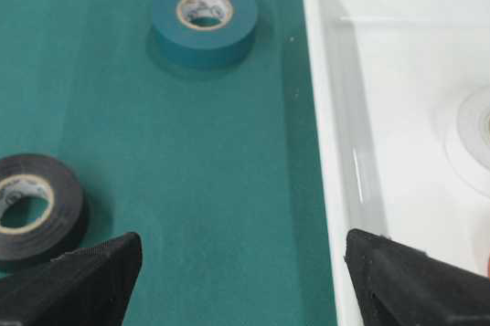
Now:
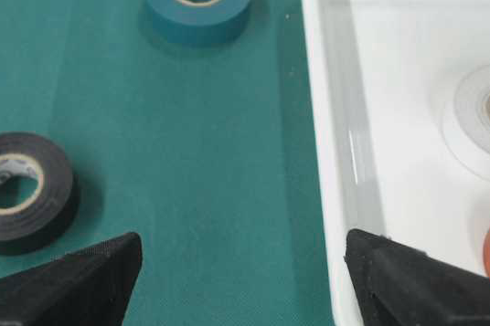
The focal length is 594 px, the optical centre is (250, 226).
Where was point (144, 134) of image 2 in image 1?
[152, 155]
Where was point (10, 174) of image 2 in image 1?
[21, 195]
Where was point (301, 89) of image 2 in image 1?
[306, 109]
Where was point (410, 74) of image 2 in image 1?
[413, 94]
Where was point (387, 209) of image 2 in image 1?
[391, 227]
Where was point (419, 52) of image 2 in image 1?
[421, 73]
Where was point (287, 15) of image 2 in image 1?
[292, 38]
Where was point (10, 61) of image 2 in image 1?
[21, 84]
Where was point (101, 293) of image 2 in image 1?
on the gripper
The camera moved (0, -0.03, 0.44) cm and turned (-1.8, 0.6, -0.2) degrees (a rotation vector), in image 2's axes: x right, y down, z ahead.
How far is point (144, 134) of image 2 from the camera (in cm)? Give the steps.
Same point in image 1: (152, 155)
Lens distortion: small
With the camera's turn undone = (152, 155) rotated by (1.8, -0.6, 0.2) degrees = (145, 135)
Shift in x = 145 - 144 = 1 px, too small to triangulate
Depth by eye ≈ 34.4 cm
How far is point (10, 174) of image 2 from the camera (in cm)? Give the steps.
Same point in image 1: (21, 195)
Lens distortion: small
With the camera's turn undone = (21, 195) rotated by (1.8, -0.6, 0.2) degrees = (13, 175)
Shift in x = 13 - 10 = 3 px, too small to triangulate
Depth by eye ≈ 32.2 cm
